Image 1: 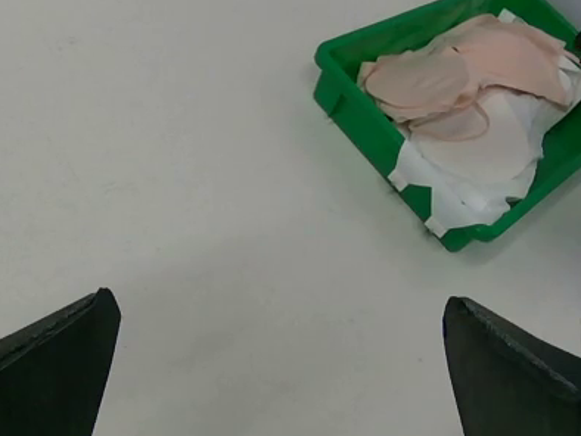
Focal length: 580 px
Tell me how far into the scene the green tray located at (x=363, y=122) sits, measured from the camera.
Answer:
The green tray located at (x=363, y=122) sits about 21.8 inches away.
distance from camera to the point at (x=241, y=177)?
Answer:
It's 20.8 inches away.
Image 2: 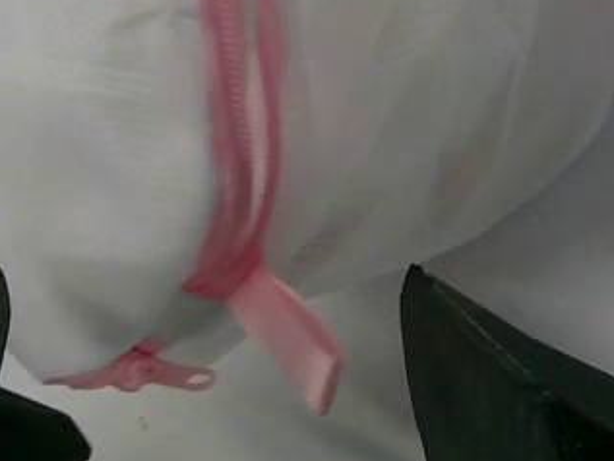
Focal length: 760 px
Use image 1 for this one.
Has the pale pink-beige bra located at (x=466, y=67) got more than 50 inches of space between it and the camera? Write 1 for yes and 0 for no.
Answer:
0
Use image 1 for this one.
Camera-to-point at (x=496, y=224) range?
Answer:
It's 19.9 inches away.
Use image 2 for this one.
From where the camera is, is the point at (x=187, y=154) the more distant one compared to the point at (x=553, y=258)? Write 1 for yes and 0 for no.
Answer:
0
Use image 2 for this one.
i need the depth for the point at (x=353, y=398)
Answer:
I'd estimate 11.3 inches.
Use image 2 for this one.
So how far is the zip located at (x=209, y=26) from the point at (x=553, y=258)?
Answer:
Looks like 6.1 inches.
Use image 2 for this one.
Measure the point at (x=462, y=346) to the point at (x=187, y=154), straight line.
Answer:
Estimated: 2.0 inches.
